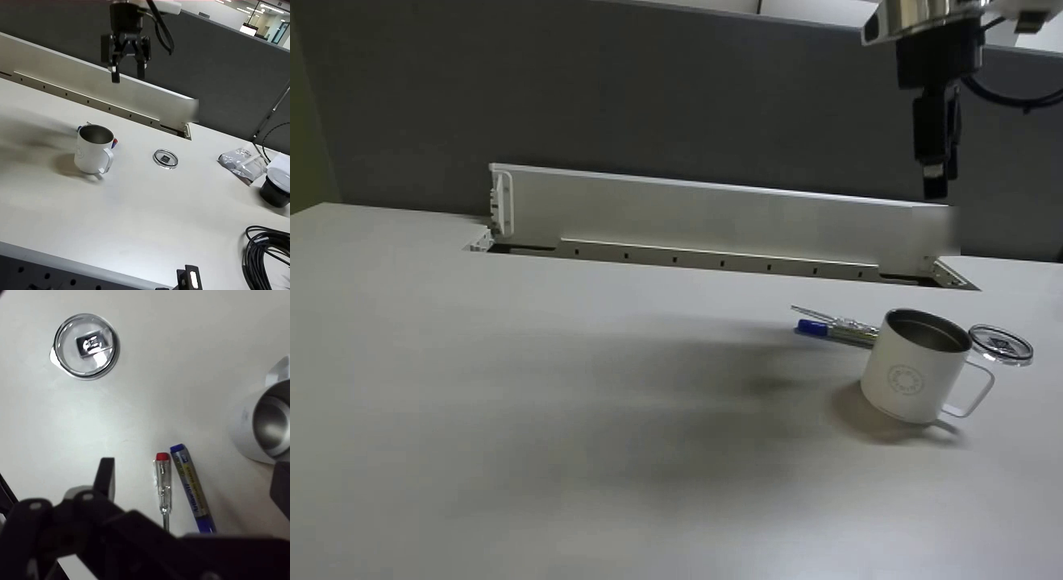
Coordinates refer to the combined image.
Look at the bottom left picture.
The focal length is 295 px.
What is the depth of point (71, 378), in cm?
38.7
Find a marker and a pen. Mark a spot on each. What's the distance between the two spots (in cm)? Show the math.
Marker: pixel (191, 483), depth ~ 35.7 cm
Pen: pixel (163, 483), depth ~ 37.1 cm
Gap in the image plane ~ 3.3 cm
Depth gap = 37.1 - 35.7 = 1.4 cm
Straight-line distance = sqrt(gap in the image plane**2 + depth gap**2) = sqrt(3.3**2 + 1.4**2) = 3.6 cm
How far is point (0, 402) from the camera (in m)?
0.395
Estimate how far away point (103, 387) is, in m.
0.384
